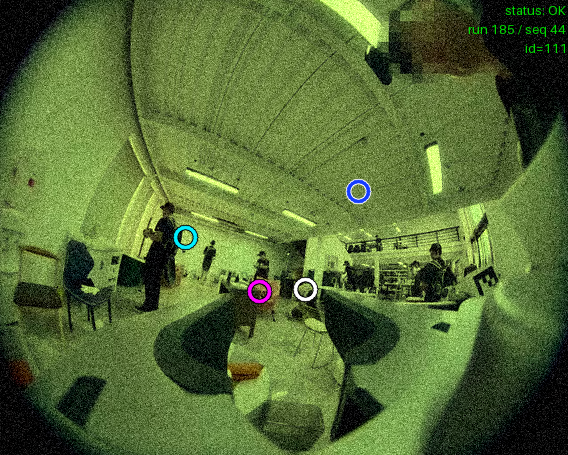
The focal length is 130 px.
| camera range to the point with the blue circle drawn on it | 2.6 m |
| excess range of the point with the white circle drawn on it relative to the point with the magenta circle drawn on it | 1.0 m |
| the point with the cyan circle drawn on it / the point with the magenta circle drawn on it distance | 4.5 m |
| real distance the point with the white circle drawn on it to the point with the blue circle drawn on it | 2.5 m |
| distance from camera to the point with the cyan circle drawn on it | 4.7 m |
